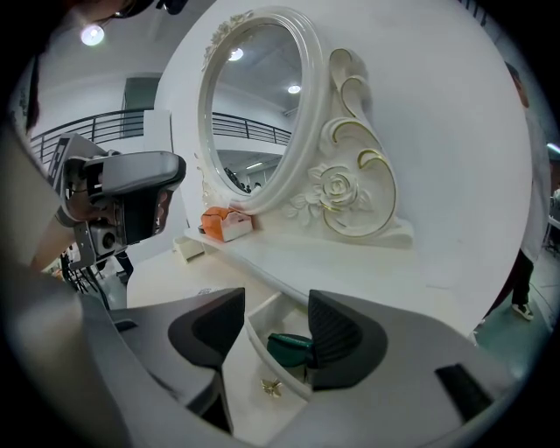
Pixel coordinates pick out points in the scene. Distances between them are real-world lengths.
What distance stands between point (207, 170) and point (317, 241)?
1.469ft

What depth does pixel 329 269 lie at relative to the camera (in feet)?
0.549

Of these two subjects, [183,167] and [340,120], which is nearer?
[183,167]

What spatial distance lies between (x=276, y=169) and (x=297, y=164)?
51mm

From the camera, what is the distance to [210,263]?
0.384 metres

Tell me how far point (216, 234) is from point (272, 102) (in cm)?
375.7

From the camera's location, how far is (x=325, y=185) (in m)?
0.189

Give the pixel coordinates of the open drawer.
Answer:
[253, 336]

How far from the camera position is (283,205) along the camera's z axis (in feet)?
0.910

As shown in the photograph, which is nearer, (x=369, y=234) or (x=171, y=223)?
(x=369, y=234)

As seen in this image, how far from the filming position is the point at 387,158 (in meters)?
0.134

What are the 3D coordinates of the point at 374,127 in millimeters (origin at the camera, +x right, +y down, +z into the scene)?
(133, -138, 141)

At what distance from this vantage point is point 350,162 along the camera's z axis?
0.553 feet

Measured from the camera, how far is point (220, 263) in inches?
14.74

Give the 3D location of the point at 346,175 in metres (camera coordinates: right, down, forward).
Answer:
(0.093, -0.068, 0.170)

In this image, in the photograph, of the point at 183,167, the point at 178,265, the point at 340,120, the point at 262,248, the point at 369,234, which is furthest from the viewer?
the point at 178,265

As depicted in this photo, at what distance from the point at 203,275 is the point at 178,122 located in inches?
40.68

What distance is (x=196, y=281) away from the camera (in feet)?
0.997
